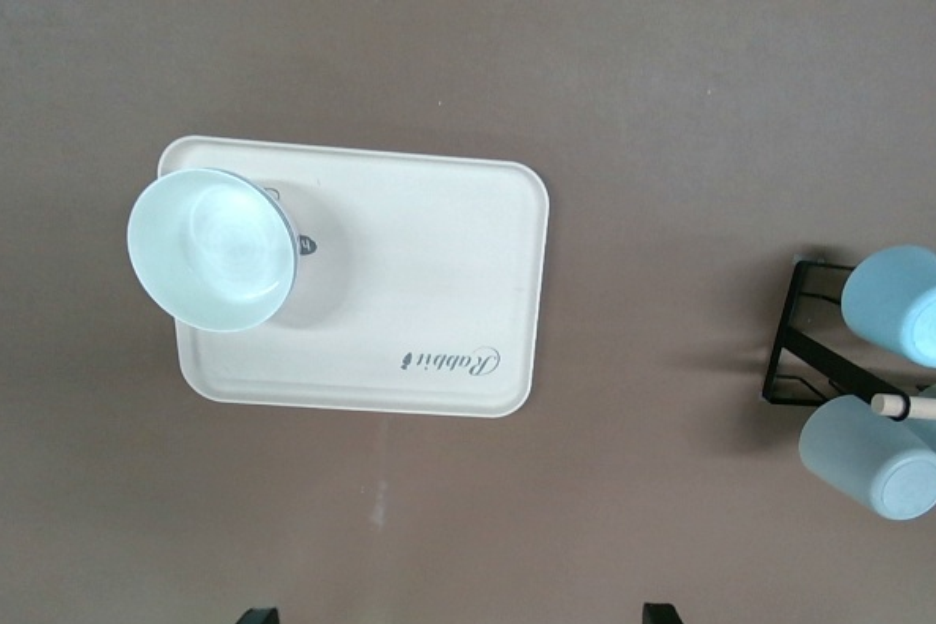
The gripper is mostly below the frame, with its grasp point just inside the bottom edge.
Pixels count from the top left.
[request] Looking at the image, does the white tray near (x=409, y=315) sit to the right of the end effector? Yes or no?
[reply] No.
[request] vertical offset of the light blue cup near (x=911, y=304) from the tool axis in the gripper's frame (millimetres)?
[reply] Up 95mm.
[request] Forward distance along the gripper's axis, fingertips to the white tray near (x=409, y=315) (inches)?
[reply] Roughly 14.7in.
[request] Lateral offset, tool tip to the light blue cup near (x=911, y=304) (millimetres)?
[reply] Right 272mm.
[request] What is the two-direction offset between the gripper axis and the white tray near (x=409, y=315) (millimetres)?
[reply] Left 72mm, up 91mm.
